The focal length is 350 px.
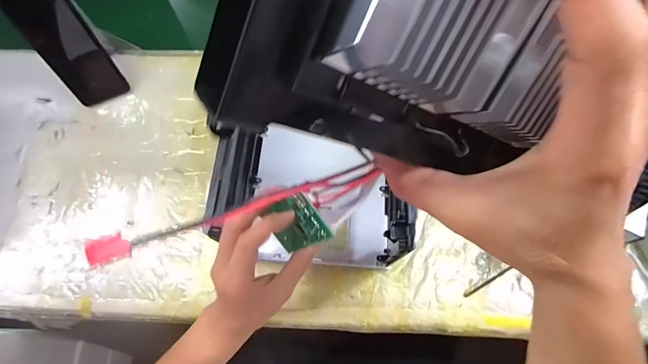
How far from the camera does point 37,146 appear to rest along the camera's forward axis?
525mm

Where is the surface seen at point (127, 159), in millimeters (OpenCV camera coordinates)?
(-292, -33, 516)

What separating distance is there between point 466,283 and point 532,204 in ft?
1.08

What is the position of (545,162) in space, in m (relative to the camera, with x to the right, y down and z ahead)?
(0.087, -0.008, 0.137)

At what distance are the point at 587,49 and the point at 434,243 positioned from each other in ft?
1.26

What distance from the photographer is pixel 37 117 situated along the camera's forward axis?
0.54m

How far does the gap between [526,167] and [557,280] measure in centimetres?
7.2

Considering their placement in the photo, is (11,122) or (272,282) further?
(11,122)

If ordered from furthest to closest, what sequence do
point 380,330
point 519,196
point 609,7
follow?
point 380,330, point 519,196, point 609,7

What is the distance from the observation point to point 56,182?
0.51 m

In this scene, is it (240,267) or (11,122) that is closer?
(240,267)

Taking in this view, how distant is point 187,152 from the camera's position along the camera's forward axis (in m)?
0.51

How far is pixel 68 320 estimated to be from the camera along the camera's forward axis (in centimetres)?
45.1

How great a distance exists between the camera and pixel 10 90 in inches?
21.83

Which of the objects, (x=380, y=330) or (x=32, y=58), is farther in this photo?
(x=32, y=58)

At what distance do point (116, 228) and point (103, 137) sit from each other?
15.0 cm

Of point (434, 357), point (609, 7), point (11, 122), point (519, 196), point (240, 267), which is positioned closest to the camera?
point (609, 7)

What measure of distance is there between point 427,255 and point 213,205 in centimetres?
27.8

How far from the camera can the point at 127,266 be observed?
45.2 cm

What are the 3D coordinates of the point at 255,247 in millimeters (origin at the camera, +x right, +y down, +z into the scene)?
(-60, 57, 304)

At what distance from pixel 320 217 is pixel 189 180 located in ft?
0.93

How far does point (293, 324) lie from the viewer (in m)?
0.42

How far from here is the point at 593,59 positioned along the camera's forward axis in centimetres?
10.4
